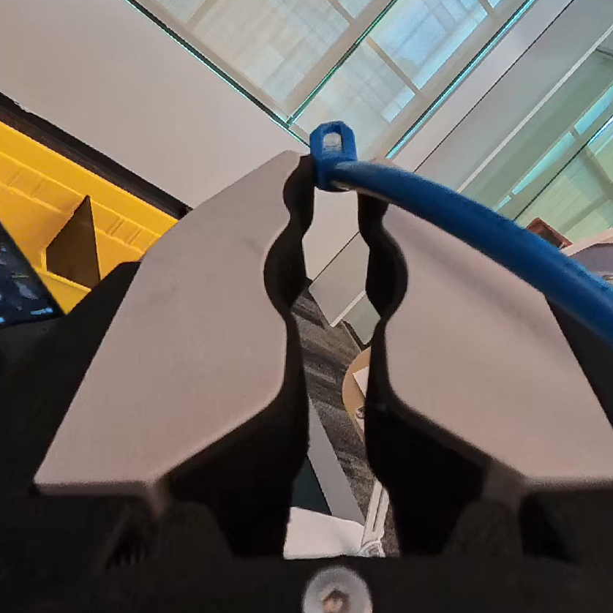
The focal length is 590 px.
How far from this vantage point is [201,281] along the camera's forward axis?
94 millimetres

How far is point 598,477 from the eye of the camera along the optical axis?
0.221ft

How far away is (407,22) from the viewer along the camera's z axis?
320.2 cm

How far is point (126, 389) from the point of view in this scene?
0.260 feet

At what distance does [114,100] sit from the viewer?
9.342ft

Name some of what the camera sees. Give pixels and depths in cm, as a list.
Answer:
- yellow bin (23, 176): 58.4 cm

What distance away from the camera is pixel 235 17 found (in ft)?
9.388

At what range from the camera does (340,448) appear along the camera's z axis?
2.650 metres

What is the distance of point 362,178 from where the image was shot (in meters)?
0.105
